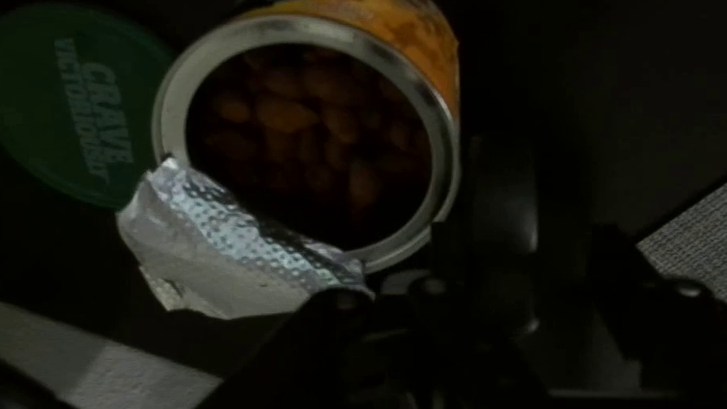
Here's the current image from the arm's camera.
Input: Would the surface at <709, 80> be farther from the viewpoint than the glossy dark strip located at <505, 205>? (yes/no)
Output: Yes
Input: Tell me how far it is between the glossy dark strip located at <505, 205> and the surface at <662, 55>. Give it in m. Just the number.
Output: 0.103
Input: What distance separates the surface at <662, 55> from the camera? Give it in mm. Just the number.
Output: 194
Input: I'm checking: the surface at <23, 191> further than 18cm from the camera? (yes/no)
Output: Yes
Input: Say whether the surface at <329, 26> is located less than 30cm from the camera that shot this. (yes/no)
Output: Yes
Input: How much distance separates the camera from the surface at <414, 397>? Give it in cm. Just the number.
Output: 12.3
